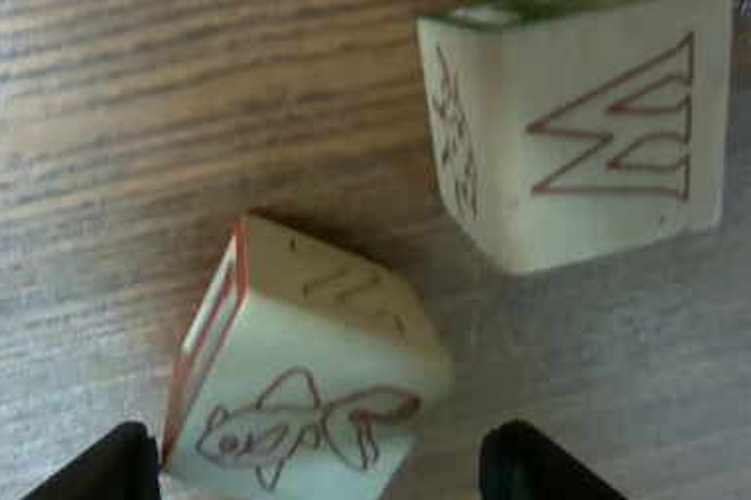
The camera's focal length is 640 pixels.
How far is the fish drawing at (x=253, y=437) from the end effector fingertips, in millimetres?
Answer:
16 mm
